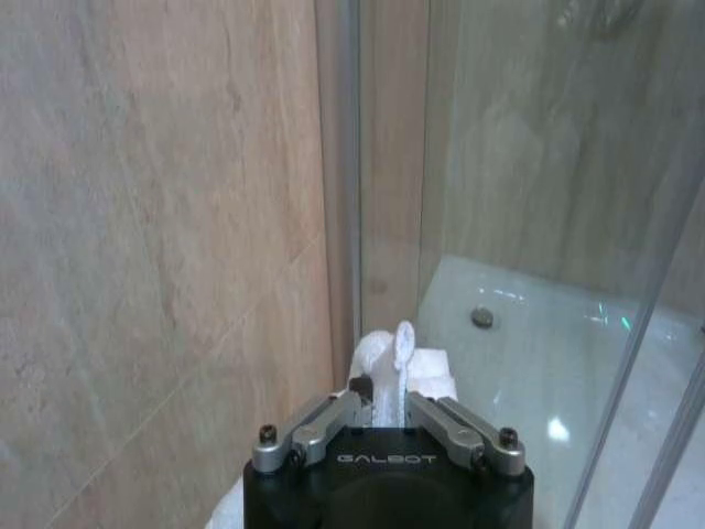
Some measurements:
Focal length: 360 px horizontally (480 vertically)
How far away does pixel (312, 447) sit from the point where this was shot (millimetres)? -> 121
